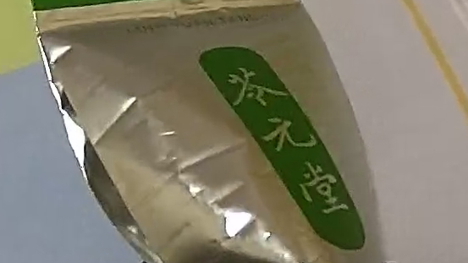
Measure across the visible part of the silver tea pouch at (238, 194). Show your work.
Actual span ≈ 5.8 cm
Endpoints: (126, 239), (363, 145)
Span in pixels = √((363 - 126)² + (239 - 145)²) = 255 px
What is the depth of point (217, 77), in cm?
14.4
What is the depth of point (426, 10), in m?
0.22
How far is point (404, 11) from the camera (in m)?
0.22
